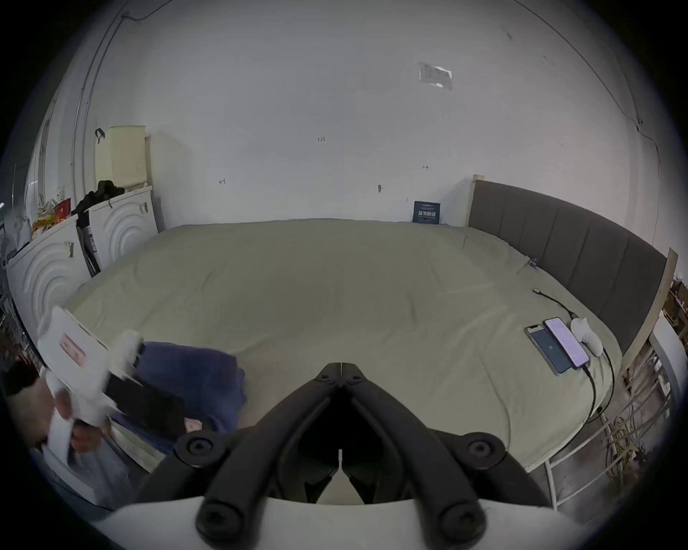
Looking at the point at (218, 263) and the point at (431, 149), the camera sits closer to the point at (218, 263).
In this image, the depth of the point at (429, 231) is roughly 92.0 cm.
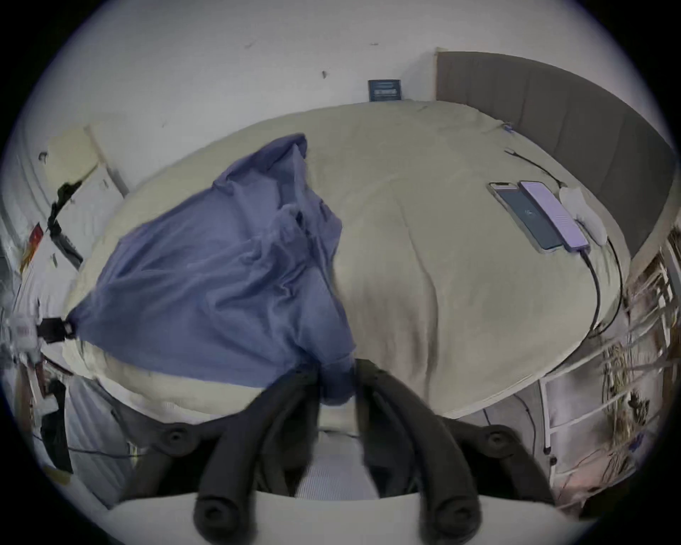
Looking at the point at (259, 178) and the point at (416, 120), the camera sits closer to the point at (259, 178).
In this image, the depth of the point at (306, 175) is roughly 31.5 cm.
